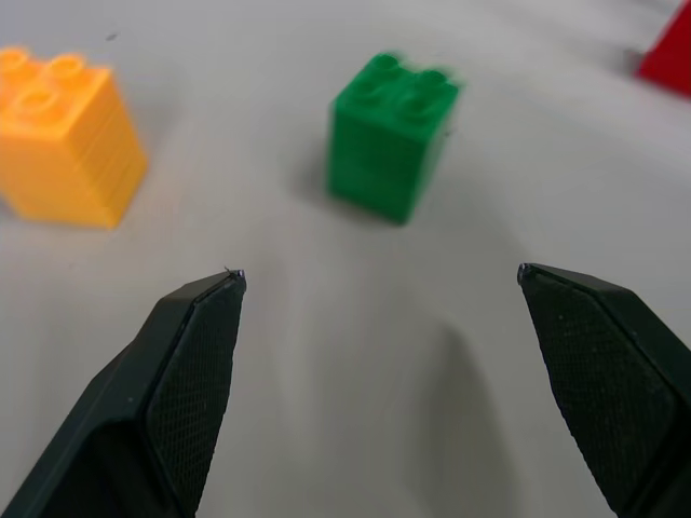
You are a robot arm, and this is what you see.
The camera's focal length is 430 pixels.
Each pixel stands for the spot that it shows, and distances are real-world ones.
Q1. How far are the spot at (565, 315) and the spot at (382, 79) from each other?
A1. 0.089 m

Q2. From this vantage point, how far off is the spot at (382, 79)?
A2. 0.131 m

Q3. Need the farther of the spot at (144, 236) and the green cube at (392, 136) from the camera.
A3. the spot at (144, 236)

Q4. Of the spot at (200, 391) and the orange cube at (67, 138), which sits deeper in the scene?
A4. the orange cube at (67, 138)

Q5. Does the spot at (300, 425) lie beyond 0.2 m of the camera?
A5. nope

Q6. Judging by depth only, is the spot at (565, 315) nearer to the viewer than the spot at (326, 423)?
A6. yep

Q7. What depth does the camera see the spot at (176, 321) at?
A7. 0.070 m

